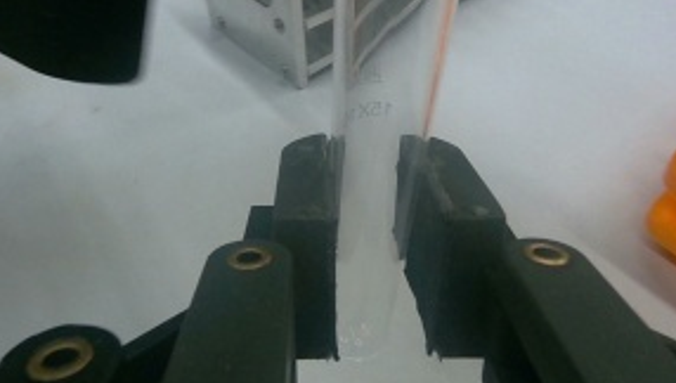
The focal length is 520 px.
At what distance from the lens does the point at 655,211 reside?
0.684ft

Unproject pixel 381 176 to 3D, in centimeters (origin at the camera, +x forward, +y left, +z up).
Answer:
(8.0, -0.7, 0.2)

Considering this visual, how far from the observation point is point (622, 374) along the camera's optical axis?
5.3 cm

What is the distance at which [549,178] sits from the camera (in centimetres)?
25.0

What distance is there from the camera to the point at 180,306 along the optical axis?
8.19 inches

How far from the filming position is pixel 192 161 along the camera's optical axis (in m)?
0.264

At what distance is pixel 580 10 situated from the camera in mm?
352

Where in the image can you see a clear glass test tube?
[386,79]

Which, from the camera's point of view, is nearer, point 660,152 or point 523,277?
point 523,277

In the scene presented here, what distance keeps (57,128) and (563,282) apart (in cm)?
29.0

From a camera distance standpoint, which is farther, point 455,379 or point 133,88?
point 133,88

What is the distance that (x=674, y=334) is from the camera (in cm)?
19.5

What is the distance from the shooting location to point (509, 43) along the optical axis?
0.329 metres

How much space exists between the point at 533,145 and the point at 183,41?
23.0cm

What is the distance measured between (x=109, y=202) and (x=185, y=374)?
21.6cm

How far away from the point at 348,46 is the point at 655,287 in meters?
0.198

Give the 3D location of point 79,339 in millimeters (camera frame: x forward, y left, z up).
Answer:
(60, 31, -17)

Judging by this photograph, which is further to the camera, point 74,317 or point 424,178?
point 74,317
